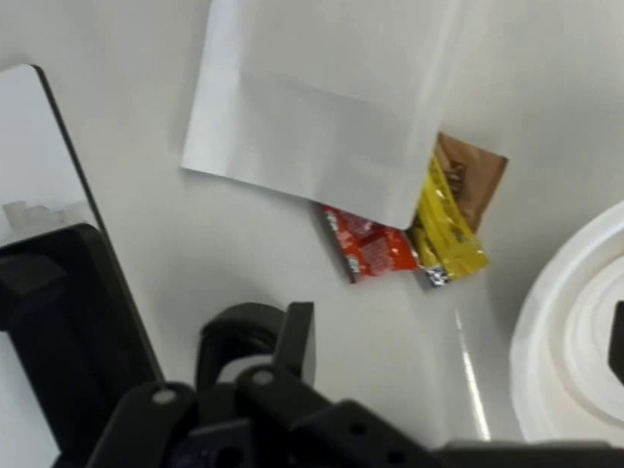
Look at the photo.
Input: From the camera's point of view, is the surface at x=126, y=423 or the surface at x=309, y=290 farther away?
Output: surface at x=309, y=290
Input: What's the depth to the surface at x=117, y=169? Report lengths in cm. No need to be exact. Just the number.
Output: 29
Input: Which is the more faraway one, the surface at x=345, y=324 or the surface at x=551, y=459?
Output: surface at x=345, y=324
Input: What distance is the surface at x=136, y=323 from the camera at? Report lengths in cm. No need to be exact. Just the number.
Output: 30
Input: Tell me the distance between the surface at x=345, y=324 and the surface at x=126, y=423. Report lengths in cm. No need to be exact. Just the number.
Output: 19
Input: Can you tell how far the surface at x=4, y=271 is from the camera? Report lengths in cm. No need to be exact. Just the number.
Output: 26
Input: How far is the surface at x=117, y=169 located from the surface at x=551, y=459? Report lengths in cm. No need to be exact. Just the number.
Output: 25
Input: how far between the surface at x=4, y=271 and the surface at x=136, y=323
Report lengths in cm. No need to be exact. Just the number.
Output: 7
